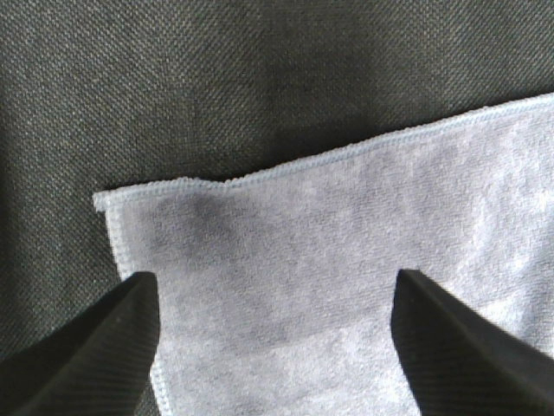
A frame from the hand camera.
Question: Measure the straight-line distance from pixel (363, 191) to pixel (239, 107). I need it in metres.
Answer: 0.063 metres

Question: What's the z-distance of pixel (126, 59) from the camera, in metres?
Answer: 0.169 metres

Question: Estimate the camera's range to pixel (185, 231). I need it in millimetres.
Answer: 179 millimetres

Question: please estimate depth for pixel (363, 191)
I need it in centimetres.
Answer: 18.2 centimetres

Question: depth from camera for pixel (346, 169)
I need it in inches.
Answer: 7.1 inches

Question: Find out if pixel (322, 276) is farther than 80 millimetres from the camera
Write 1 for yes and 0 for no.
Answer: 1

